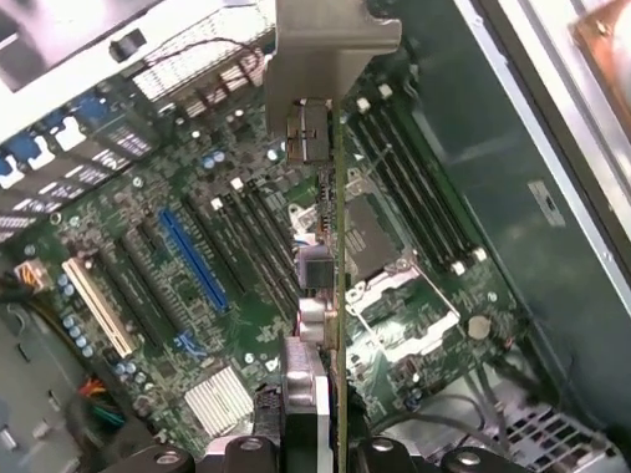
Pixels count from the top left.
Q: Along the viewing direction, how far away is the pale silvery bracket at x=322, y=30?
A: Close to 10.6 centimetres.
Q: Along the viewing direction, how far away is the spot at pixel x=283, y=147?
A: Close to 37.8 centimetres.
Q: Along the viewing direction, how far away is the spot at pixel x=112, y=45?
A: Close to 22.8 centimetres.
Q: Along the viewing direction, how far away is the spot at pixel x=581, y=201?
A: Close to 25.7 centimetres.
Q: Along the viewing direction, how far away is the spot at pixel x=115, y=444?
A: Close to 30.3 centimetres.
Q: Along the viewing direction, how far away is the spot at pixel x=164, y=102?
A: Close to 34.9 centimetres.
